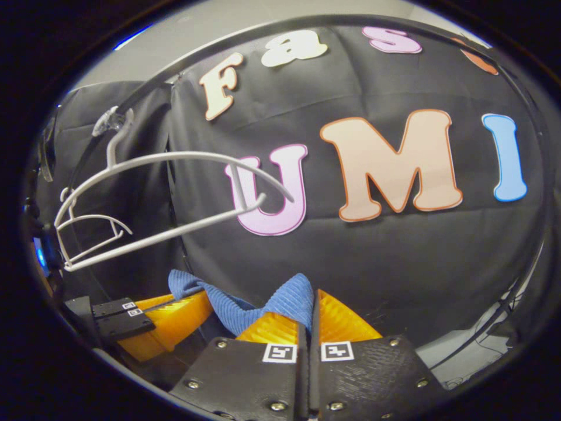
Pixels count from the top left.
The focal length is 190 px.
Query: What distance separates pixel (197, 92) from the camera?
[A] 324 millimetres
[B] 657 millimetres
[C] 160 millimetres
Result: B
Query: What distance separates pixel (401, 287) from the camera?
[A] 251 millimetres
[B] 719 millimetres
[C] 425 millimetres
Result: C
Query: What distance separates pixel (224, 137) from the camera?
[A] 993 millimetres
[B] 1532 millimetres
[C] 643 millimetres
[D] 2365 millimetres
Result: C
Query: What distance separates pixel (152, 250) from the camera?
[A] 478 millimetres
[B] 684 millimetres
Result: B
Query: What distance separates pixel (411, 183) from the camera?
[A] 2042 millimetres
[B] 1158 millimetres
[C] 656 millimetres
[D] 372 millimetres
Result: D
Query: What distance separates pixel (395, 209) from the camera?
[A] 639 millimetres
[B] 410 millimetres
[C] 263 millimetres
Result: B
